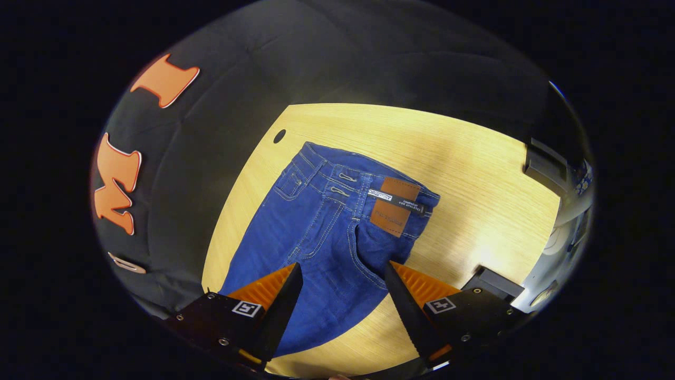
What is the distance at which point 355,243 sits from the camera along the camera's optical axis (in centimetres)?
18.7

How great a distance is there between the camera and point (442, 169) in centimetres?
18.4

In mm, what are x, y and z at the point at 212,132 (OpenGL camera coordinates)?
(-405, 226, -395)

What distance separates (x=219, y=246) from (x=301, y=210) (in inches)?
19.13

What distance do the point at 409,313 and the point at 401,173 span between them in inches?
7.27

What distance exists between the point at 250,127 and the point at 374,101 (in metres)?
0.495

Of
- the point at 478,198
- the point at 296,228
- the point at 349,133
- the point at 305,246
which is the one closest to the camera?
the point at 478,198

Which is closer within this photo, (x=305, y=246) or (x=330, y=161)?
(x=305, y=246)

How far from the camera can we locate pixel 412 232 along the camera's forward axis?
0.143 m

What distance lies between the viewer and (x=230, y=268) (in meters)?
0.370

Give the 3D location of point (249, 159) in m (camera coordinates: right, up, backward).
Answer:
(-0.338, 0.153, -0.560)

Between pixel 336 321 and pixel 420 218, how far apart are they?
185 mm

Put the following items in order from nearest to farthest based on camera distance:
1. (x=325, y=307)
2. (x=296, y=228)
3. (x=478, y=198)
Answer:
(x=478, y=198)
(x=325, y=307)
(x=296, y=228)

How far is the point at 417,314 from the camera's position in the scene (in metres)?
0.060

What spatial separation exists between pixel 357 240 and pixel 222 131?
552 mm

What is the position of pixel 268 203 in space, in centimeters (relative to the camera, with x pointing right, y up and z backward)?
(-15.7, -2.3, -35.1)

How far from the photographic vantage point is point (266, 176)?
1.386 ft

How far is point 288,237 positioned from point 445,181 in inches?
10.18

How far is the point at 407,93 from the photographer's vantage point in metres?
0.512

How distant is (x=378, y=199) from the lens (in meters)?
0.174

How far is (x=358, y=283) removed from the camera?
0.563 ft

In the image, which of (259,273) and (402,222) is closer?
(402,222)

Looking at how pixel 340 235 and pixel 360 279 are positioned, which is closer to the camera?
pixel 360 279
